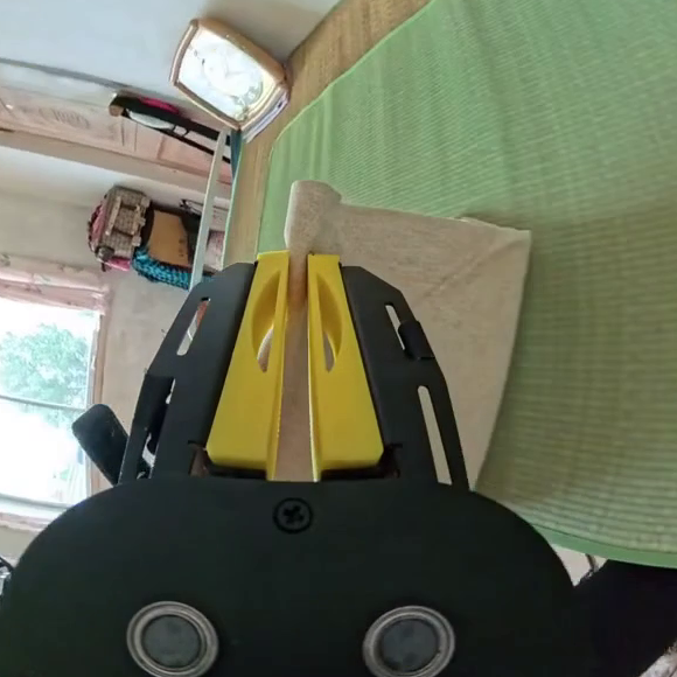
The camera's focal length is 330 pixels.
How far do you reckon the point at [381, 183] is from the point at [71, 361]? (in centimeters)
369.0 cm
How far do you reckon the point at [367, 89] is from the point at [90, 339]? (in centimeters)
356.4 cm
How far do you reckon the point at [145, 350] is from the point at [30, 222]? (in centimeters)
181.9 cm
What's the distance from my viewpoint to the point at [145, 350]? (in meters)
3.107 m
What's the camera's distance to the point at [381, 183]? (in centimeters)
50.5 cm
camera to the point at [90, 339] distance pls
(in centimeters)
284.8 cm
